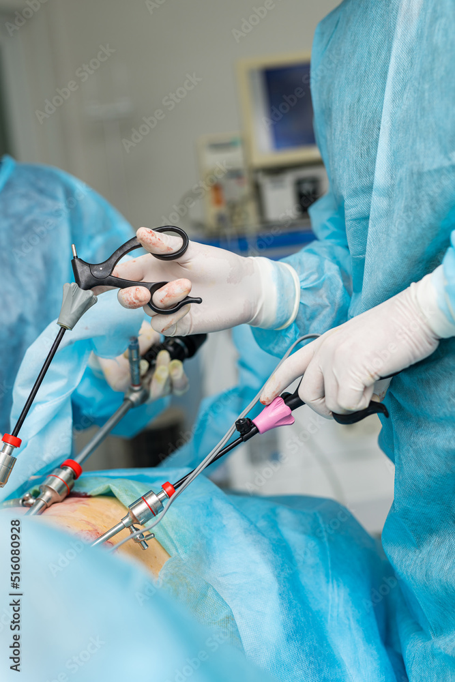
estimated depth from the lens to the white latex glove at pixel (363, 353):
74.6 cm
